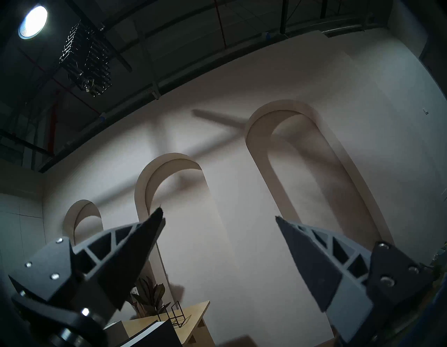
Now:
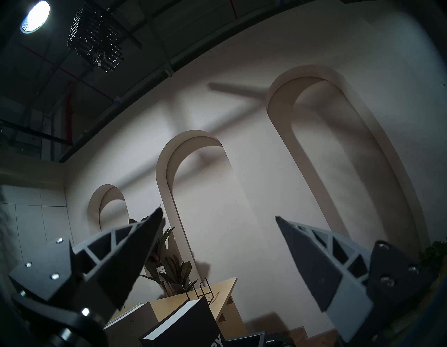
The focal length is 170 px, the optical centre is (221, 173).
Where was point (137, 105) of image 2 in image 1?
[122, 123]
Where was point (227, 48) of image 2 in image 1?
[213, 78]
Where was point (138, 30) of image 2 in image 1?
[131, 48]
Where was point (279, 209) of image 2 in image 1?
[253, 234]
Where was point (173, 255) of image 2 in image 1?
[146, 276]
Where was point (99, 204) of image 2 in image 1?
[75, 219]
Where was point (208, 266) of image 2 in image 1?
[182, 290]
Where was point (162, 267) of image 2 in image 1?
[135, 288]
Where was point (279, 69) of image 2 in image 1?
[258, 102]
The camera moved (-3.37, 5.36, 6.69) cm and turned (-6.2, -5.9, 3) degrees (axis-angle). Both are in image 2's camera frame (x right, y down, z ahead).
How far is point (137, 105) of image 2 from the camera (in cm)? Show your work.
Match in image 1: (122, 123)
Lens distortion: too large to triangulate
Depth ~ 204.8 cm
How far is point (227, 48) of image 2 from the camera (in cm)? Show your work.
Match in image 1: (213, 78)
Lens distortion: too large to triangulate
Depth ~ 176.1 cm
